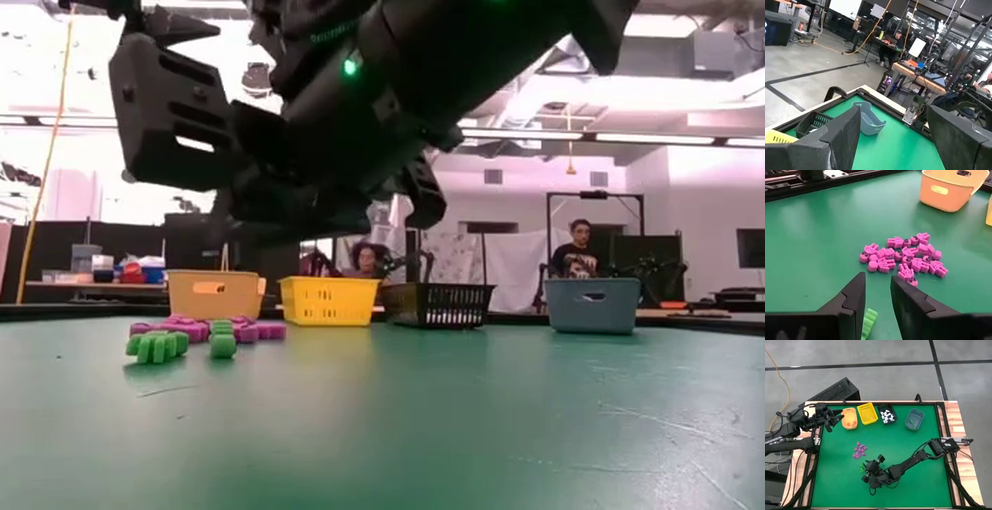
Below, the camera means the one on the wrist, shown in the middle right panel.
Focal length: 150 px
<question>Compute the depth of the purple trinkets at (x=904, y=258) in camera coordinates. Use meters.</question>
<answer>0.208</answer>
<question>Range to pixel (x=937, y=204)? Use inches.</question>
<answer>12.8</answer>
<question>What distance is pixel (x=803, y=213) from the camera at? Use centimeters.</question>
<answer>28.6</answer>
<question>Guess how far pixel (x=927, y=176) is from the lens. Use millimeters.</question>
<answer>303</answer>
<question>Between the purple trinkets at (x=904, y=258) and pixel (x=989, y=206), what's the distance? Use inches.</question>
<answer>10.7</answer>
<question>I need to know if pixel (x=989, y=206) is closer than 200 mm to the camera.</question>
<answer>No</answer>
